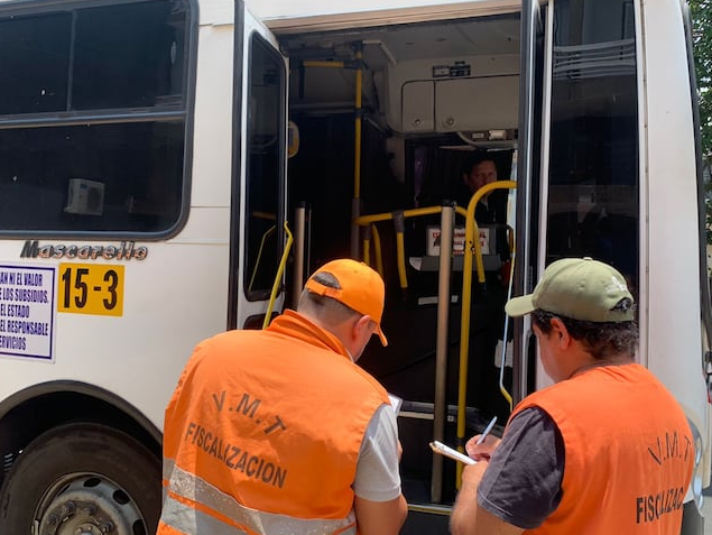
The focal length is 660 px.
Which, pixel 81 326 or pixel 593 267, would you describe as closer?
pixel 593 267

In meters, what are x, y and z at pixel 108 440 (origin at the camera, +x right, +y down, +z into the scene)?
(-1.04, 0.73, 2.80)

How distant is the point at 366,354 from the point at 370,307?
1.96 meters

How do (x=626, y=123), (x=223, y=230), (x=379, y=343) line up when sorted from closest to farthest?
(x=626, y=123), (x=223, y=230), (x=379, y=343)

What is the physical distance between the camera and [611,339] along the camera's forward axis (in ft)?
4.95

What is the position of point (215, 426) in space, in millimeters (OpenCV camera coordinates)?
(-333, 379, 1573)

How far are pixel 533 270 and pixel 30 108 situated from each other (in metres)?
2.26

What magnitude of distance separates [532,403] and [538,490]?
0.19 meters

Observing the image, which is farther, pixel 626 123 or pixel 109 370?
pixel 109 370

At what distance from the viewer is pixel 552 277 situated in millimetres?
1564

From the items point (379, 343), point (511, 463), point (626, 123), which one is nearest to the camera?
point (511, 463)

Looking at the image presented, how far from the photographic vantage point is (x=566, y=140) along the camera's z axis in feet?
7.58

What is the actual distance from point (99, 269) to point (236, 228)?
73cm

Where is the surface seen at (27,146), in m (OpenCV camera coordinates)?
(-1.44, -0.53, 2.95)

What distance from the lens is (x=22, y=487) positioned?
288 centimetres

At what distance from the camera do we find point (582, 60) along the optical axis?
7.57 feet

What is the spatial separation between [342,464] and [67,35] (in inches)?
93.9

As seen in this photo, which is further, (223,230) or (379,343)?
(379,343)

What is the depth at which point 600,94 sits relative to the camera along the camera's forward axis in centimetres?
228

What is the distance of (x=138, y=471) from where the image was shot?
108 inches

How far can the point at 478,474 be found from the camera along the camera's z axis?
1.51m

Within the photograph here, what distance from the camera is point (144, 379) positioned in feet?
8.87

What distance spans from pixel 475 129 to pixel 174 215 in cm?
200
